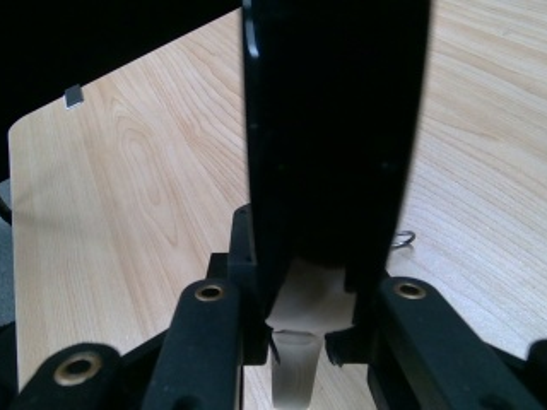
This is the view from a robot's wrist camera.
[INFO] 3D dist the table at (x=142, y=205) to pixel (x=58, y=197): 0.10 m
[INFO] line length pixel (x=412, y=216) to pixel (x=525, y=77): 0.16 m
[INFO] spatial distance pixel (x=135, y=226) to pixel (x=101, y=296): 0.06 m
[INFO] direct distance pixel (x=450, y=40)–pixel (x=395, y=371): 0.36 m
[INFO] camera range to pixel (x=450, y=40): 0.35 m
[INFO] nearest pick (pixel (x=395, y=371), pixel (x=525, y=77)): pixel (x=395, y=371)
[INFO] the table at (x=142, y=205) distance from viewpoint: 0.30 m
